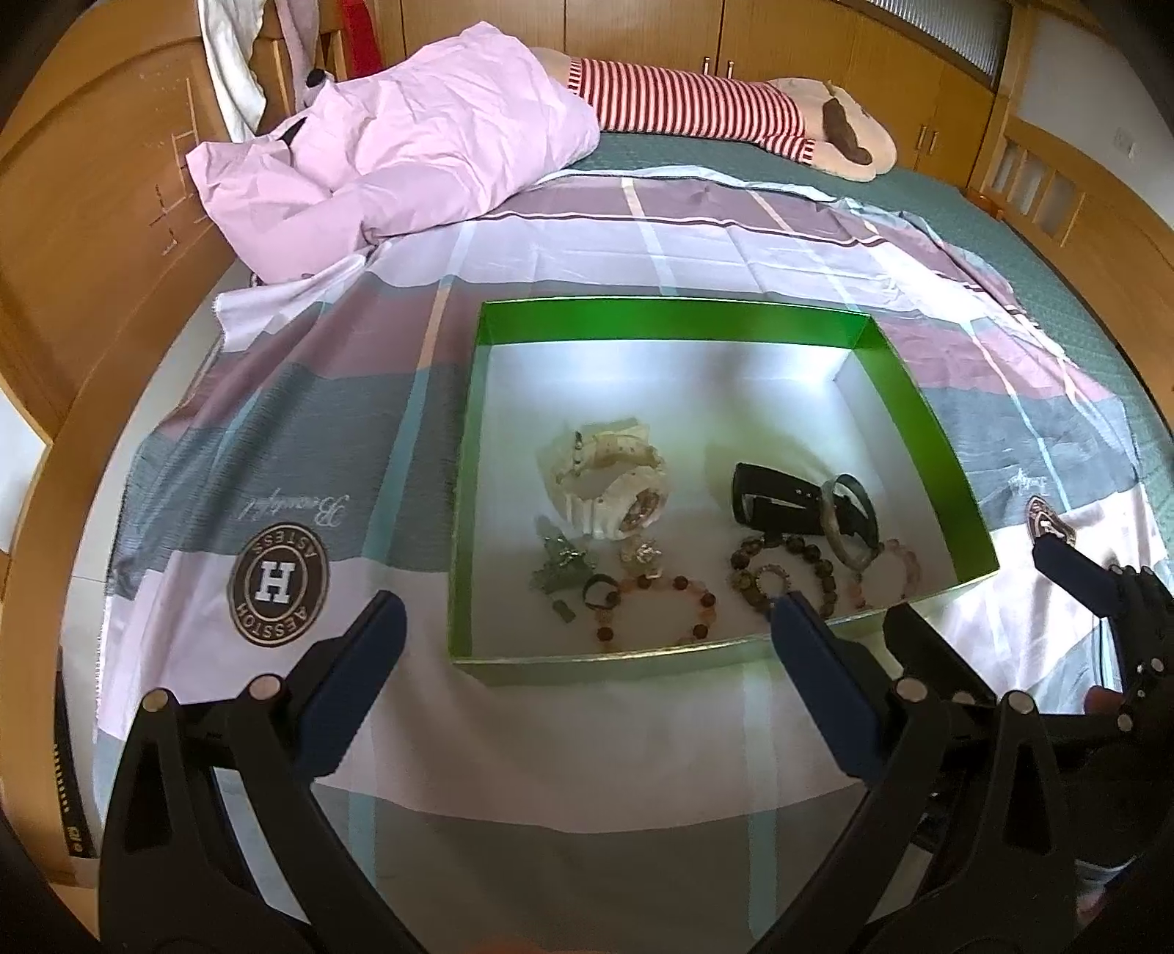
What's the actual width across the white watch? (Unit: cm)
=> 5.7 centimetres wide.
Of the two, the pink duvet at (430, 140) and the white watch, which is closest to the camera?
=> The white watch is closer.
